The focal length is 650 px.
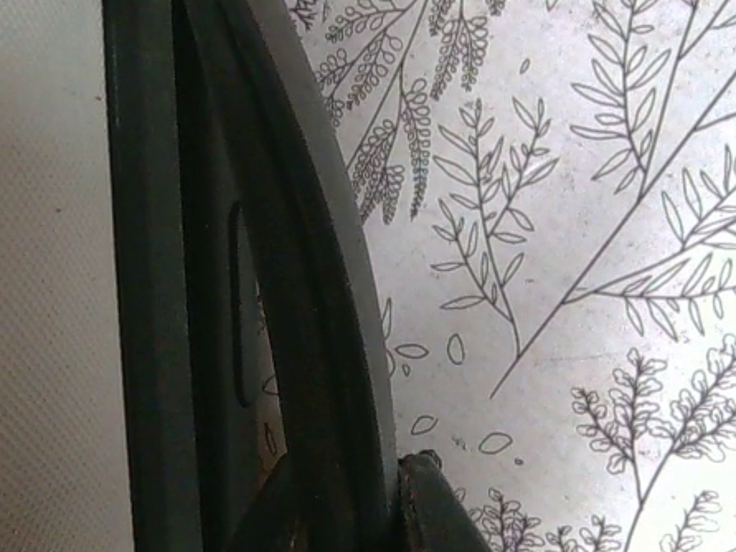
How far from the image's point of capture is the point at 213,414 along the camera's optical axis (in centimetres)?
13.5

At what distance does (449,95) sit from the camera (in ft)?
0.437

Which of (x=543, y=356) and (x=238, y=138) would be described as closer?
(x=238, y=138)

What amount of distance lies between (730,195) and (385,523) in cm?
8.8

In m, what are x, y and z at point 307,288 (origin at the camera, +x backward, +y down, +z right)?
(-0.069, 0.001, -0.006)

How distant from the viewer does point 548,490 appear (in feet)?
0.434

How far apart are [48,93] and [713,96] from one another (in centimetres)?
11.9

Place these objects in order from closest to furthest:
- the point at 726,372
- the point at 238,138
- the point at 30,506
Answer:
the point at 238,138 → the point at 30,506 → the point at 726,372

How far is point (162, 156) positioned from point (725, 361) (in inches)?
4.40

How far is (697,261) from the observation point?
121 mm

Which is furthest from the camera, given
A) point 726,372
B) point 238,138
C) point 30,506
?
point 726,372

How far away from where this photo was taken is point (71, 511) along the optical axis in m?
0.105

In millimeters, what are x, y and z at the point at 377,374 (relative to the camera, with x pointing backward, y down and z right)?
(-74, 11, 1)

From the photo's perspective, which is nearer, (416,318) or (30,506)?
(30,506)

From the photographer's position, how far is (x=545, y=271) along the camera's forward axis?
130 millimetres

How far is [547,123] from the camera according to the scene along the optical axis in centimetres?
12.8

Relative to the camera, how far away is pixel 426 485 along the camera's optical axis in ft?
0.258

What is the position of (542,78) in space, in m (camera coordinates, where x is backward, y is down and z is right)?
(-0.128, -0.039, 0.034)

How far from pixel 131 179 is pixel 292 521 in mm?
76

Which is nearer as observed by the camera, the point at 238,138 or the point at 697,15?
the point at 238,138

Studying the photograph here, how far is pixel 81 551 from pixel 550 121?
11.5 cm

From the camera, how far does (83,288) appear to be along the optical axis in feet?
0.368

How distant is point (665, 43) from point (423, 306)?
69 mm
